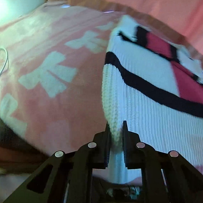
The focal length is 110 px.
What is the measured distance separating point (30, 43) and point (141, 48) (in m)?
0.329

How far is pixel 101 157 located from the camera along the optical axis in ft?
0.233

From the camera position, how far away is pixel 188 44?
0.348 meters

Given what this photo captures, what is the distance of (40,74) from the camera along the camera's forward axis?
190mm

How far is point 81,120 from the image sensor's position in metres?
0.174

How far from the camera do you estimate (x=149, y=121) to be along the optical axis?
0.179 m

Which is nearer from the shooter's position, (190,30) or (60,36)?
(60,36)

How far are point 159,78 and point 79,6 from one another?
485 millimetres

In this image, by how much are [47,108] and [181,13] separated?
619mm

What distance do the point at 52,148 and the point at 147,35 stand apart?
449 millimetres

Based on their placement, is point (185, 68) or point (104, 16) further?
point (104, 16)

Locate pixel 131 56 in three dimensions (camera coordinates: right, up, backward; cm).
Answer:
(7.3, 11.4, -25.2)

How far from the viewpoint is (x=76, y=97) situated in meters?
0.189

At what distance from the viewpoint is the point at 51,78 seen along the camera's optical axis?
7.57 inches

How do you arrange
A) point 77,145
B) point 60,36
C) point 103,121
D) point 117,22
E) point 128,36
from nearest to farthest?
point 77,145 < point 103,121 < point 60,36 < point 128,36 < point 117,22

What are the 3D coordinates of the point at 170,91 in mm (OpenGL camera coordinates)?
(167, 22, -224)

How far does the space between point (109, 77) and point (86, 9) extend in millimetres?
454

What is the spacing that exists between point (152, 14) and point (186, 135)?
1.717 feet

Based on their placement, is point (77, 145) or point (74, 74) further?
point (74, 74)

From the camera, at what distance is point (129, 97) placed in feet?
0.639

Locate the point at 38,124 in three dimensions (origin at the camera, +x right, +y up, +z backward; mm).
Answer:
(-103, -38, -154)

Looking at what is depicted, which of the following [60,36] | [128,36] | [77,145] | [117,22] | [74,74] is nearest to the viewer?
[77,145]

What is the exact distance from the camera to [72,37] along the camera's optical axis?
0.850 ft
